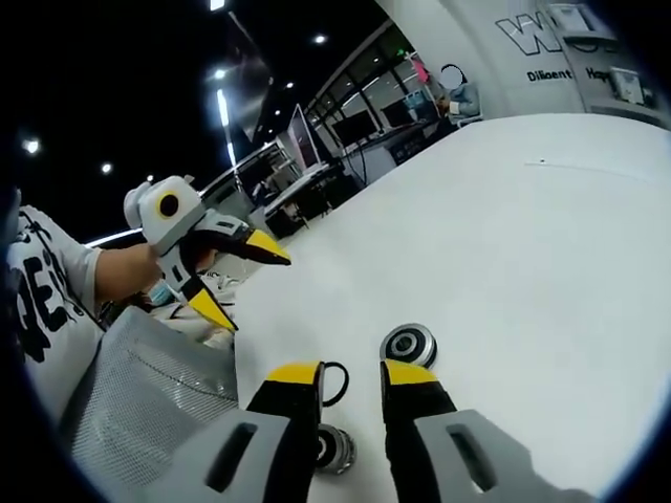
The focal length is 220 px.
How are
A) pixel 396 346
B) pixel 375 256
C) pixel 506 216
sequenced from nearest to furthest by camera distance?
pixel 396 346
pixel 506 216
pixel 375 256

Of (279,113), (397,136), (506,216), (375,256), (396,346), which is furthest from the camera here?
(279,113)

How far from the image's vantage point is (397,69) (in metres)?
2.262

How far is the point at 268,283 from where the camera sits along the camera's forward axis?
1.455ft

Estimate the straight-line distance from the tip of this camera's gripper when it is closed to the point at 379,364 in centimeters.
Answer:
5.5

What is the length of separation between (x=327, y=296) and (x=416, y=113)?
240.6 cm

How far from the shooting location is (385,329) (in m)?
0.196

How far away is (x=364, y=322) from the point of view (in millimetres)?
217

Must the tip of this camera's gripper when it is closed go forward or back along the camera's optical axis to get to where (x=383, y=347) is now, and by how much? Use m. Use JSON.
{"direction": "forward", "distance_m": 0.033}

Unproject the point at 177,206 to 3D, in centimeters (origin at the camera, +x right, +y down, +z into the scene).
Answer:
(-17.1, -5.1, 17.4)

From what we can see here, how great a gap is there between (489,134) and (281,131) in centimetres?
446.6

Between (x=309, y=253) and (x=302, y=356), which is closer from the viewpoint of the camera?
(x=302, y=356)

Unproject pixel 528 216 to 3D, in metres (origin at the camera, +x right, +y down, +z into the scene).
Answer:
(0.216, -0.048, 0.192)

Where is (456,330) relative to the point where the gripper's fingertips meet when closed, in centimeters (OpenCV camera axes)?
(8.3, -0.4, 2.7)

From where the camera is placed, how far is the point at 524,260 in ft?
0.518

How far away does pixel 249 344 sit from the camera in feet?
0.963

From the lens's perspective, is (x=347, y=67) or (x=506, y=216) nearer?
(x=506, y=216)

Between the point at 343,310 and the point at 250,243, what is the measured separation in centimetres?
12.8

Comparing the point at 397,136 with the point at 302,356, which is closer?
the point at 302,356

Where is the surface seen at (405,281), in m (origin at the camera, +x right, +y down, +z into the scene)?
(0.065, 0.026, 0.235)

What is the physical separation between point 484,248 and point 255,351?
313mm

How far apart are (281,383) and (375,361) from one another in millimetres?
111

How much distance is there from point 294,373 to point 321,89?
4537mm

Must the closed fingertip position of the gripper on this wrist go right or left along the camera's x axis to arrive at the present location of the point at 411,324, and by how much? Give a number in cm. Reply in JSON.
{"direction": "right", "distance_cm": 4.7}

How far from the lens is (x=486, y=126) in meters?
0.611

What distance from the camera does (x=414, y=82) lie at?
2250 millimetres

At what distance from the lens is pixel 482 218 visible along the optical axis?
243mm
